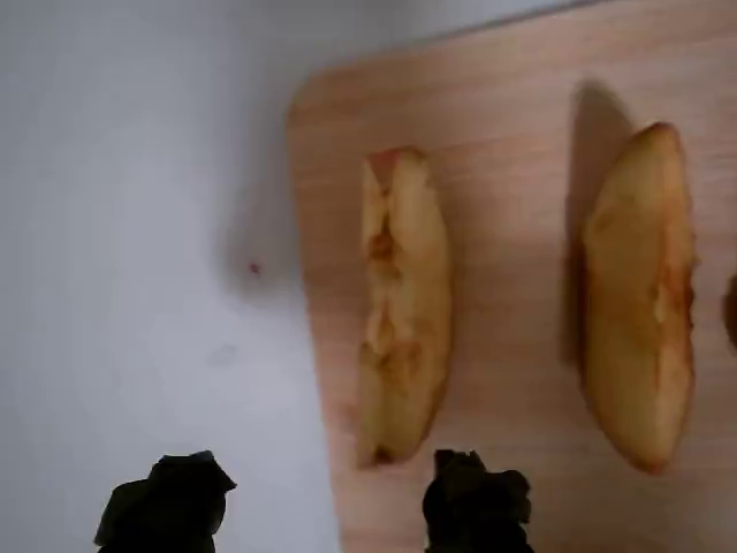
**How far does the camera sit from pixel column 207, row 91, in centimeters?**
about 13.4 cm

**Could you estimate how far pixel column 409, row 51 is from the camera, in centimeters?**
about 11.6 cm

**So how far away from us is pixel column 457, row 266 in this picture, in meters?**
about 0.116 m

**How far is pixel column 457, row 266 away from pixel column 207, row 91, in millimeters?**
about 100 mm

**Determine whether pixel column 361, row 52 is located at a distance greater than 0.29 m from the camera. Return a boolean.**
false

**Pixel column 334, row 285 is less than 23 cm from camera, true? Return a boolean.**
true

